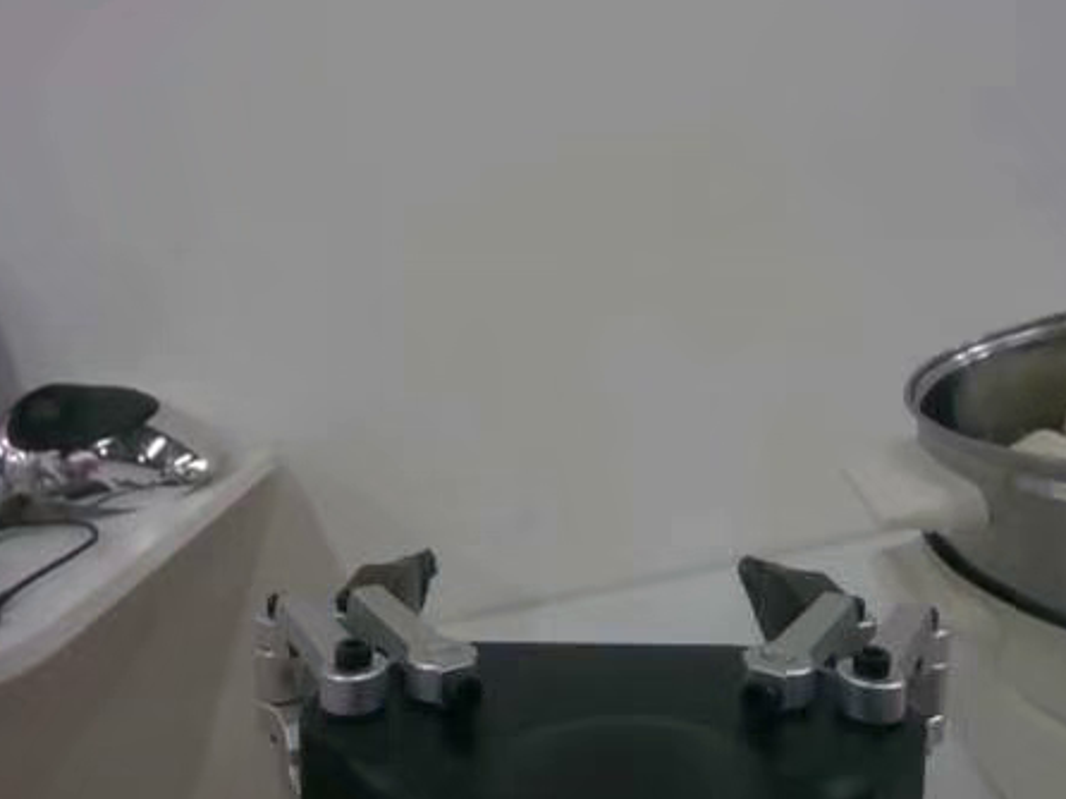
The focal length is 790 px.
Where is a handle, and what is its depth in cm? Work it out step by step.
Pixel: (916, 493)
Endpoints: (852, 485), (973, 485)
Span in the image = 973 − 852 = 121 px
Real span ≈ 5.7 cm
Depth = focal length × real span / span in the image = 790 × 5.7 / 121 = 37.2 cm
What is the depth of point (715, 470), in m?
0.718
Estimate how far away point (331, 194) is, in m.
0.685
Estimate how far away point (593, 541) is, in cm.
73.8
